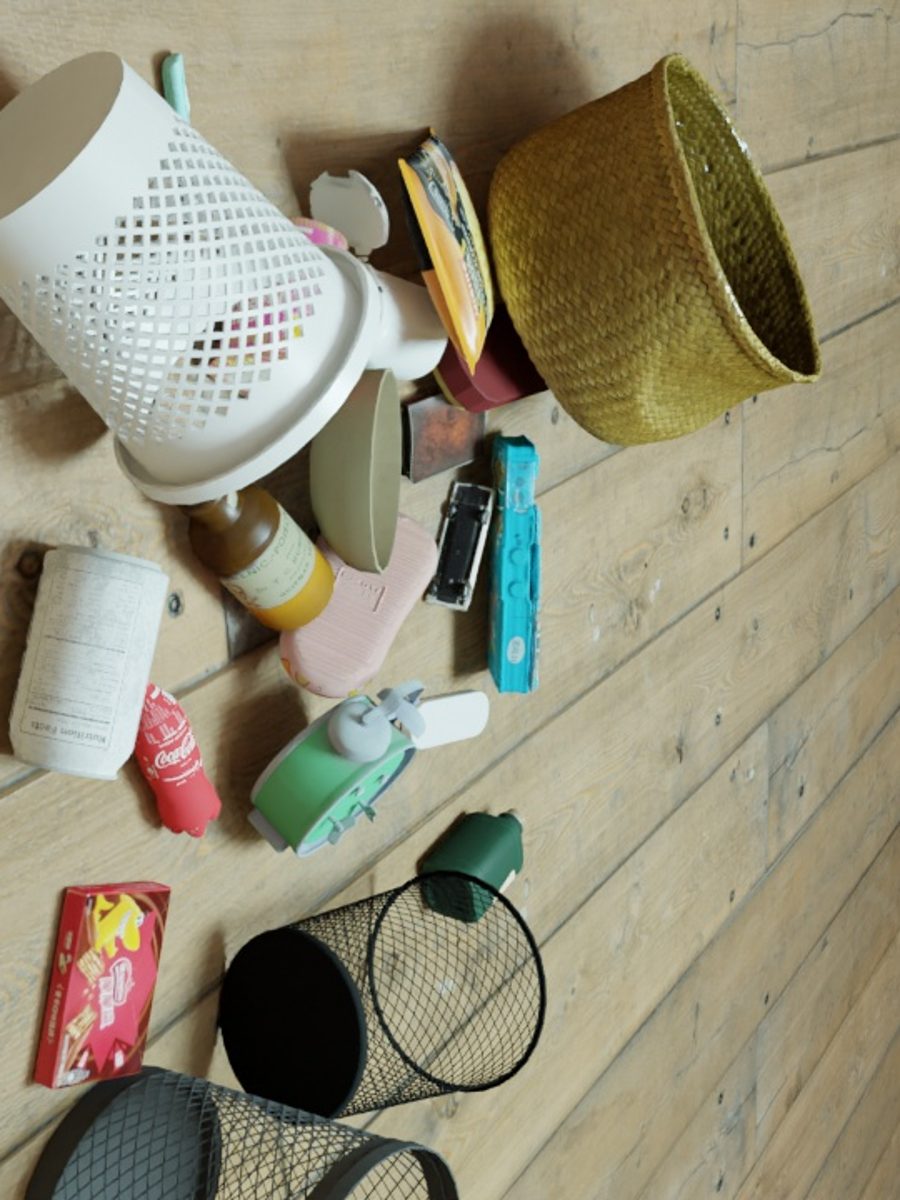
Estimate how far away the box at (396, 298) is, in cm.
114.6
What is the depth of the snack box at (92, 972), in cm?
104.7
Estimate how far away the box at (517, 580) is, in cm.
139.1
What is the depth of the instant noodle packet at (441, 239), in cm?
118.2
